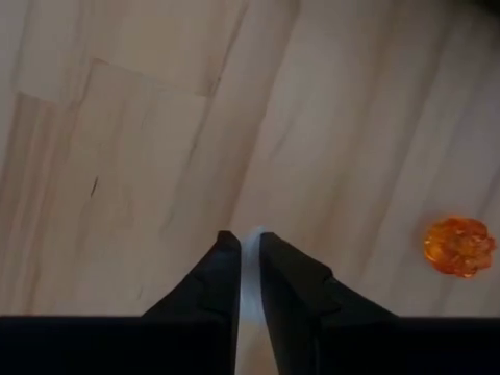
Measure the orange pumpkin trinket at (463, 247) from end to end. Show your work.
Real span ~ 2.5 cm
Endpoints: (424, 238), (492, 254)
Span in the image = sqrt((492 - 424)**2 + (254 - 238)**2) = 70 px
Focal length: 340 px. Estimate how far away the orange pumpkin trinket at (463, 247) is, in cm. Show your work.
Distance from the camera = focal length * real span / span in the image = 340 * 2.5 / 70 = 12.1 cm
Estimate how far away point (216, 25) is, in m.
0.122
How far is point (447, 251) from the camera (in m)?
0.126
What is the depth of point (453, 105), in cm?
12.4
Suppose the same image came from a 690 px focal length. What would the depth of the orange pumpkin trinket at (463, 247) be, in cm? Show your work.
Distance from the camera = focal length * real span / span in the image = 690 * 2.5 / 70 = 24.6 cm
